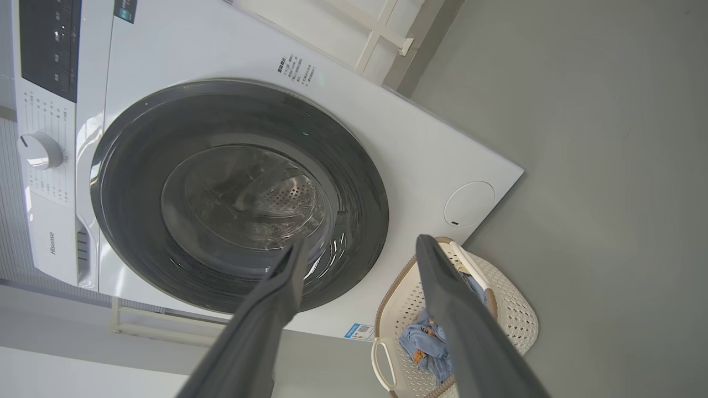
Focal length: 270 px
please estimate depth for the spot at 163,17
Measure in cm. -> Maybe 31.5 cm.
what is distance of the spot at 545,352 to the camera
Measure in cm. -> The depth is 39.6 cm.
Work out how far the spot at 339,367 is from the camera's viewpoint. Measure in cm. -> Close to 89.3 cm.
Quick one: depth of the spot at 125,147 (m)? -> Estimated at 0.362 m.
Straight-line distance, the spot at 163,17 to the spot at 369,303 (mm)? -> I'd say 619 mm.
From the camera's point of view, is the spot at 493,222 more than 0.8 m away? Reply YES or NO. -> NO.
